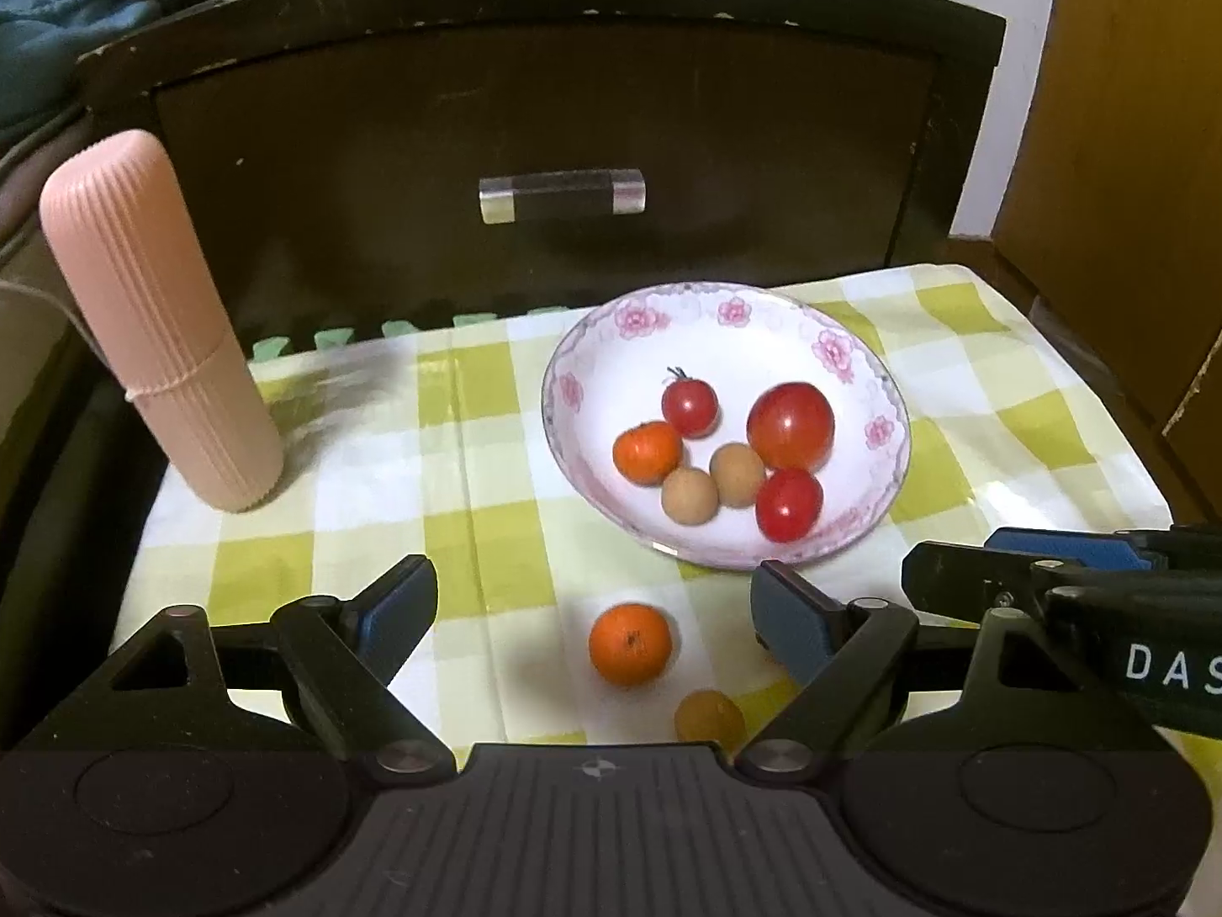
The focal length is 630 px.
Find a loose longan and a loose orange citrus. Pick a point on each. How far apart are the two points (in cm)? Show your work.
Loose longan: at (711, 716), depth ≈ 21.6 cm
Loose orange citrus: at (629, 645), depth ≈ 23.0 cm
Offset in the image plane ≈ 3.9 cm
Depth offset = 23.0 − 21.6 = 1.4 cm
Distance = √(offset in the image plane² + depth offset²) = √(3.9² + 1.4²) = 4.1 cm
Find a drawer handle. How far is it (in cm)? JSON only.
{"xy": [563, 194], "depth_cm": 32.6}
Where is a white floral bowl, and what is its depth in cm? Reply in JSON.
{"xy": [886, 394], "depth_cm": 30.7}
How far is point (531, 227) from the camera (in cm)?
35.6
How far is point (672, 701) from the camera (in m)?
0.238
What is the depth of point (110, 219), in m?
0.165
